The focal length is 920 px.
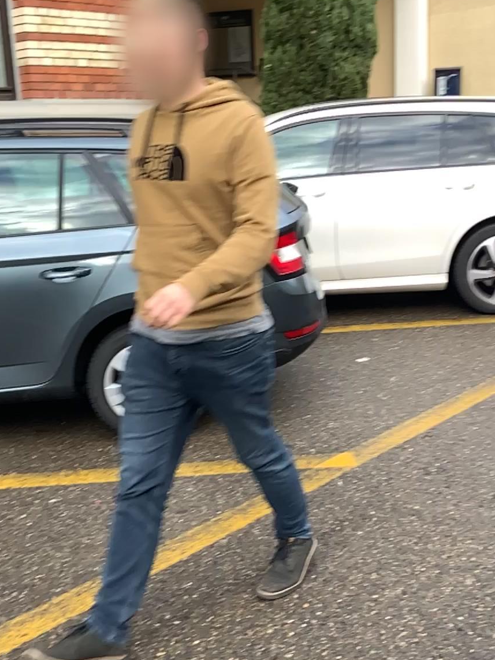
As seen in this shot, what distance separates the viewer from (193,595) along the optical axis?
301 centimetres

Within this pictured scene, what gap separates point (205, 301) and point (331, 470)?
1733 mm

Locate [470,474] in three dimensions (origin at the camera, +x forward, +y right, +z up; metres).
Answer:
(3.83, 0.94, -0.61)

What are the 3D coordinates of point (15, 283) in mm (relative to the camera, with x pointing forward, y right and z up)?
(4196, -1041, 207)

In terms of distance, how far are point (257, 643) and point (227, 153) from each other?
1.44 metres

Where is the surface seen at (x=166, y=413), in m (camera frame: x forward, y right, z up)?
(2.67, -0.23, -0.24)

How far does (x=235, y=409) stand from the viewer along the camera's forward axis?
2.69 metres

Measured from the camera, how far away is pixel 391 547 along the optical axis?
3.27 m

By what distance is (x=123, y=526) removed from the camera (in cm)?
264

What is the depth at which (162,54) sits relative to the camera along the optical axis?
2.47 m

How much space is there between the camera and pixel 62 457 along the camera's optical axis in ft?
14.0

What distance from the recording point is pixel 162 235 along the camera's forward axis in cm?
254

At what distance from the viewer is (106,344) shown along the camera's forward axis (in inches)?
170

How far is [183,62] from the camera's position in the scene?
2.45 metres
